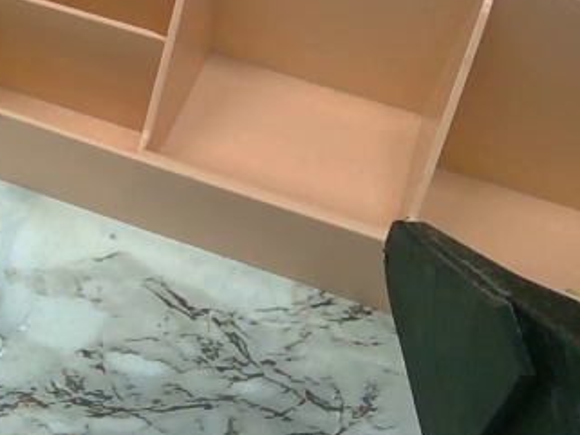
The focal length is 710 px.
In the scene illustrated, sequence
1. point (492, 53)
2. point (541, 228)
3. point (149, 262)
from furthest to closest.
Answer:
point (541, 228)
point (149, 262)
point (492, 53)

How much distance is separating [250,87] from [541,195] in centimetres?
11.0

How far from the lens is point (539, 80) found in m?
0.219

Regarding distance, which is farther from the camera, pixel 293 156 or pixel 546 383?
pixel 293 156

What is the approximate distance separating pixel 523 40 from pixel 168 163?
10.7 centimetres

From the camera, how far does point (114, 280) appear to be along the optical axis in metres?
0.228

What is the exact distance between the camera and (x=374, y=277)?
21.9 cm

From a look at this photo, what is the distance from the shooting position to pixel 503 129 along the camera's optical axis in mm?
240

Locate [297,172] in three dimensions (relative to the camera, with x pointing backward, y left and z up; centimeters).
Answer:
(-23.2, -0.2, 1.5)

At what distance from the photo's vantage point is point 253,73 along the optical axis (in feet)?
0.803

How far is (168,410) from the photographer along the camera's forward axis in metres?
0.210

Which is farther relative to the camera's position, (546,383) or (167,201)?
(167,201)

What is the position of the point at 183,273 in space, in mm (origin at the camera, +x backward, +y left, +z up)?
(-233, 35, -18)

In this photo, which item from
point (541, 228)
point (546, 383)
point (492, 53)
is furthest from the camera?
point (541, 228)

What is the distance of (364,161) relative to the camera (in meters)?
0.236

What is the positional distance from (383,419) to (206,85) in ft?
0.392

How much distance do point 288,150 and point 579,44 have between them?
0.299 ft

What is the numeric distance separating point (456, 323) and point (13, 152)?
0.162 meters

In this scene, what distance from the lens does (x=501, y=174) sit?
258 millimetres

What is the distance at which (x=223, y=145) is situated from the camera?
23.1cm

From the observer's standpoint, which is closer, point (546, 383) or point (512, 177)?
point (546, 383)

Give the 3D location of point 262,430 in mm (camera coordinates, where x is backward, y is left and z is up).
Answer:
(-212, 8, -61)

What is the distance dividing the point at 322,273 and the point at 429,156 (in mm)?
51
